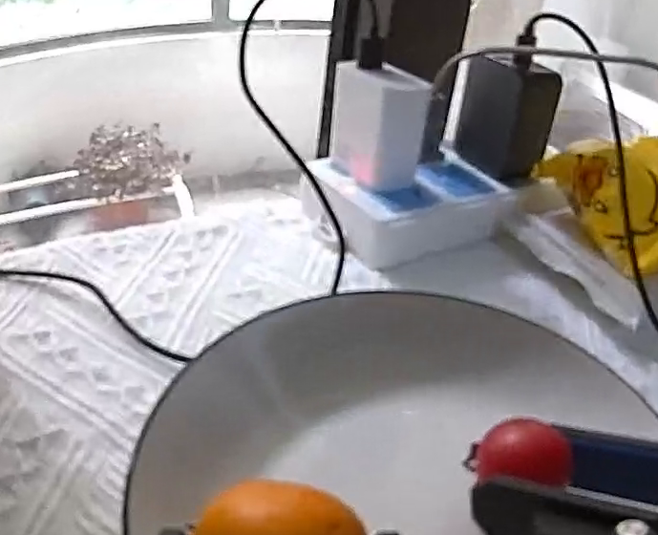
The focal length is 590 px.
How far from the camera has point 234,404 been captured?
0.176m

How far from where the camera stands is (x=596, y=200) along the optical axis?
0.928 feet

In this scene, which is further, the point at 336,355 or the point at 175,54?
the point at 175,54

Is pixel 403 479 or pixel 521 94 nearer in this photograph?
pixel 403 479

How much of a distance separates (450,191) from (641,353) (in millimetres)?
126

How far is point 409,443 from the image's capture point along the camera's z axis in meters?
0.188

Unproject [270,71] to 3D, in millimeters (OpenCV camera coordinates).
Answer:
(-164, -610, 1725)

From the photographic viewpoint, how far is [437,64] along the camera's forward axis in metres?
0.374

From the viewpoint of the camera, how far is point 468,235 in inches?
12.08

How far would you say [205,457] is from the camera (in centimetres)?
15.9

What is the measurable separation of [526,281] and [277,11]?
1.815m

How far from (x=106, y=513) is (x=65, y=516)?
0.013 metres

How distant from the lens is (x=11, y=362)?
0.664 feet

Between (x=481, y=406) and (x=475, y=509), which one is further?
(x=481, y=406)

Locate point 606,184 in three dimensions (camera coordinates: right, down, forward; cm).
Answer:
(14.4, -4.9, 28.0)

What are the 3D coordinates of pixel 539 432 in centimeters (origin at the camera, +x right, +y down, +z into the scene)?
(5.9, 4.3, 15.0)

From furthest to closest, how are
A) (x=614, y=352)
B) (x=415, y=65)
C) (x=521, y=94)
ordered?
1. (x=415, y=65)
2. (x=521, y=94)
3. (x=614, y=352)

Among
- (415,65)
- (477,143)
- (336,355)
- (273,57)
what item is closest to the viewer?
(336,355)

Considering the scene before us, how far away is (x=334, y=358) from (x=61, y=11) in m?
1.695

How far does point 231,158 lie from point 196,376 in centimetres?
166.8

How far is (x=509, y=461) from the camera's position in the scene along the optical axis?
14.7 centimetres

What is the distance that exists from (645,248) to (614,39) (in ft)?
6.907

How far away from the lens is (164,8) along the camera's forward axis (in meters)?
1.618
